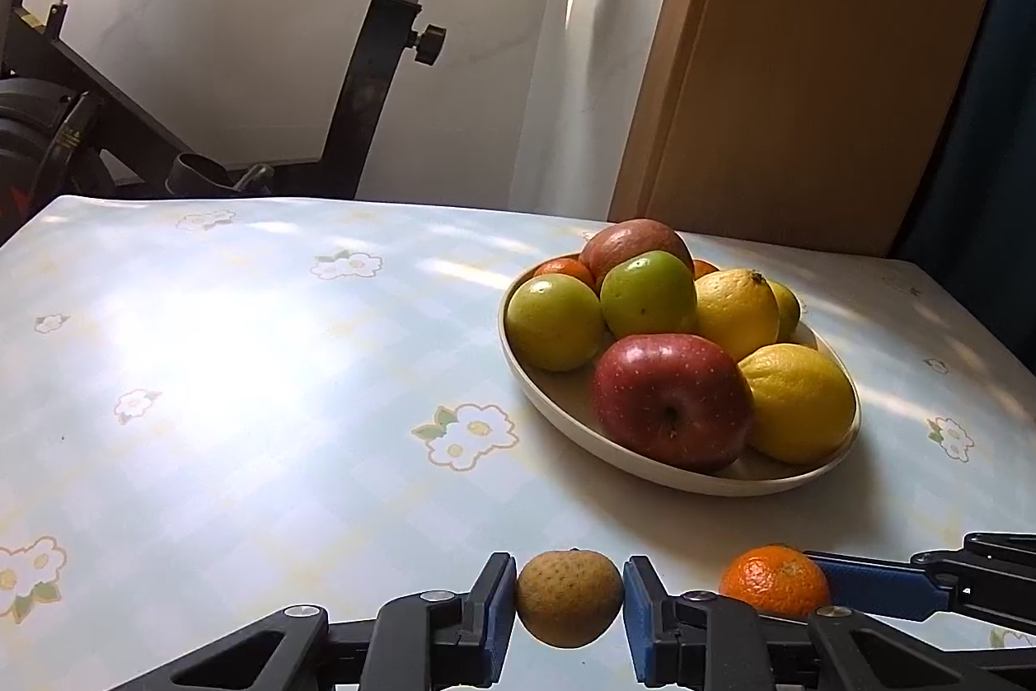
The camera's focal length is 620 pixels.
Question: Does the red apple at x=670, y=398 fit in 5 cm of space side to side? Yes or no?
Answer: no

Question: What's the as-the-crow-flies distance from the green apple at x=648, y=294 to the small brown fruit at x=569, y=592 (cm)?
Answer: about 16.5 cm

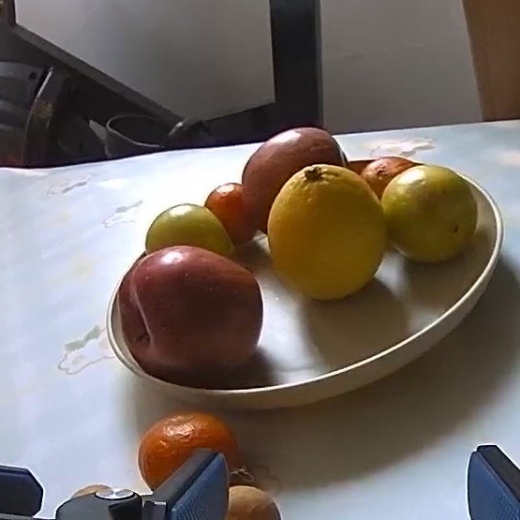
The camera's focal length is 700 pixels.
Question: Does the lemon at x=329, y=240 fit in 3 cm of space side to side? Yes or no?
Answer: no

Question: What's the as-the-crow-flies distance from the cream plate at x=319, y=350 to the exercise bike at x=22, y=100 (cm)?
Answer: about 90.4 cm

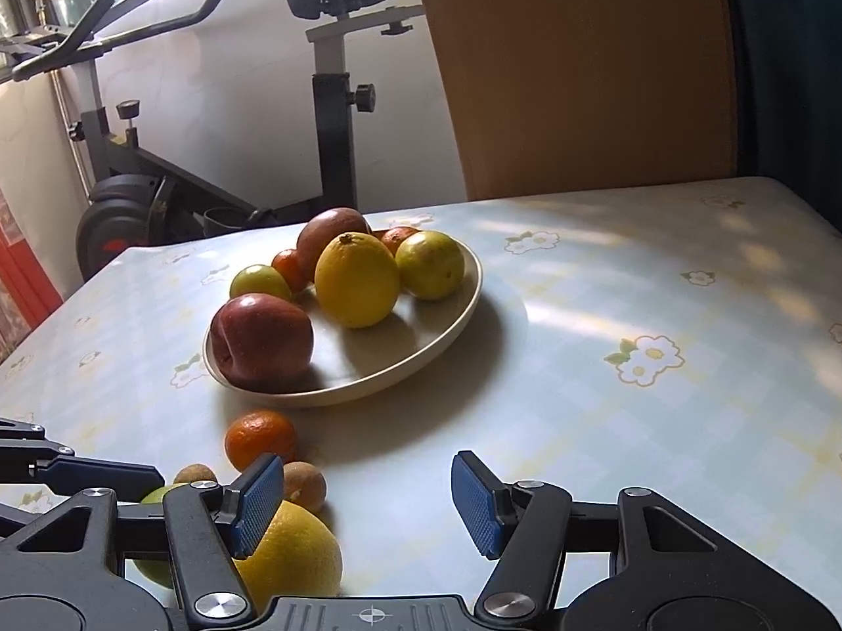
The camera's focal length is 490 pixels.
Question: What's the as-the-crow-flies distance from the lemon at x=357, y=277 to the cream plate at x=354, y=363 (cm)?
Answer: about 5.3 cm

